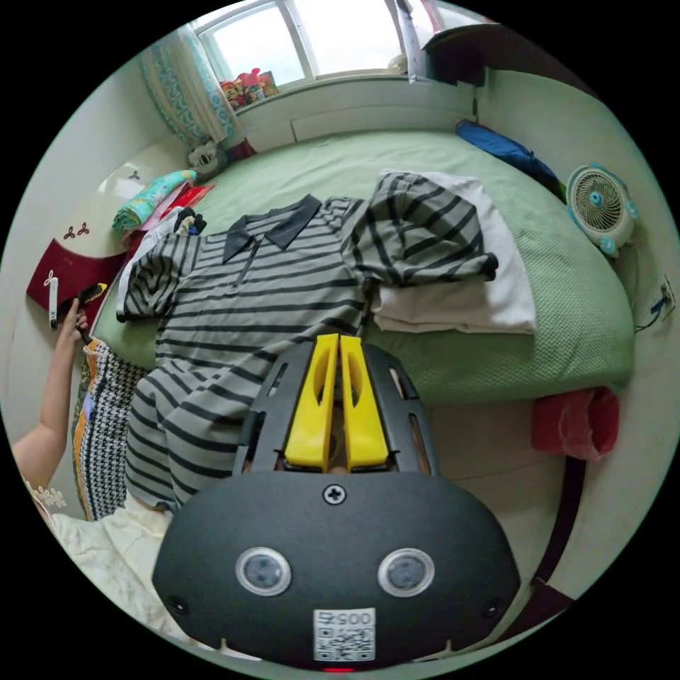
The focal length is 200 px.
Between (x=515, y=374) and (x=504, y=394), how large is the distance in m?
0.04

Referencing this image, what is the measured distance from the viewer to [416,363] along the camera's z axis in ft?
0.82

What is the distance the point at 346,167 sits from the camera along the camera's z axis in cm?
50.7

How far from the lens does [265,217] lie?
1.461 feet

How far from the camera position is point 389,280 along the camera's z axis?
0.23 m

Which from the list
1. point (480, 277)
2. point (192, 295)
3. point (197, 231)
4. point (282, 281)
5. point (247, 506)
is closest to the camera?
point (247, 506)

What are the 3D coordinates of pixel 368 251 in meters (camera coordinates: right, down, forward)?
(0.043, -0.129, 0.255)

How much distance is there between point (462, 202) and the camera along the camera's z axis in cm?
24.4

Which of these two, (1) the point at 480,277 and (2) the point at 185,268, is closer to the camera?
(1) the point at 480,277

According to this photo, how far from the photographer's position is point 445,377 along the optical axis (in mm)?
245

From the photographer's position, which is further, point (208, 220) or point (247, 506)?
point (208, 220)

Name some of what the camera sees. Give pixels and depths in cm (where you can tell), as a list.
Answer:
- small round fan (601,205)
- bed (567,312)
- folded white garment (489,297): 22.0 cm
- striped t-shirt (269,297): 31.7 cm

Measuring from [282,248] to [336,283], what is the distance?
17.9 cm

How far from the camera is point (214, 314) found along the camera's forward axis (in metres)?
0.34

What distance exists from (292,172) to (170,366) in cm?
77.3

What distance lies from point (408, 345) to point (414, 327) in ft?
0.08

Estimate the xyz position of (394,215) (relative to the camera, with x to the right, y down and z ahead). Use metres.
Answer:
(0.083, -0.187, 0.247)

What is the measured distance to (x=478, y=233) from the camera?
236 mm
